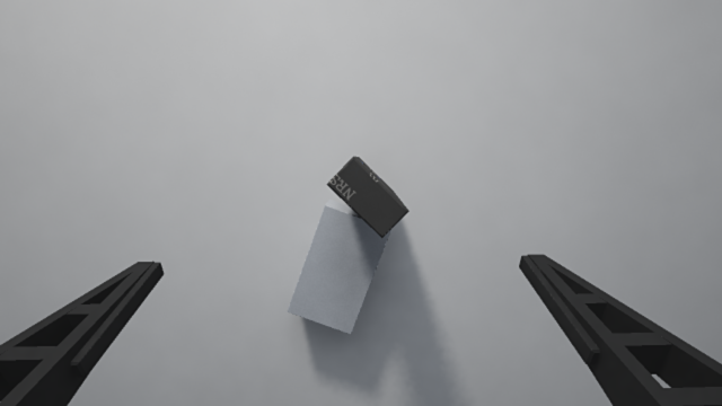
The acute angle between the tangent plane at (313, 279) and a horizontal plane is 0°.
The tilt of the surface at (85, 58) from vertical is 90°.
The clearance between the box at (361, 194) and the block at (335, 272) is 0.005 m.
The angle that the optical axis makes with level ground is 83°.
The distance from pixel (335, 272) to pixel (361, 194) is 0.080 m.
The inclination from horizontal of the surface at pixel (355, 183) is 0°.
